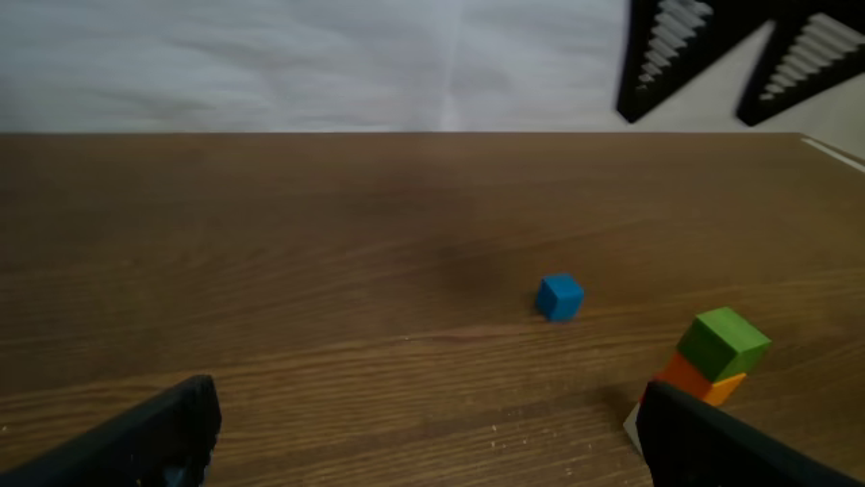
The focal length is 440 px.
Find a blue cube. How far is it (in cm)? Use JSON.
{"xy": [560, 292], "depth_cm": 35.6}
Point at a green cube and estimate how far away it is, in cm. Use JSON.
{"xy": [722, 344], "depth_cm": 22.8}
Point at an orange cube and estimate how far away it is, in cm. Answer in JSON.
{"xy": [680, 374], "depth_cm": 25.5}
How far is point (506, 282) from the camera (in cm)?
39.8
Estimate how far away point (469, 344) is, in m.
0.333
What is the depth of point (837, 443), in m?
0.297
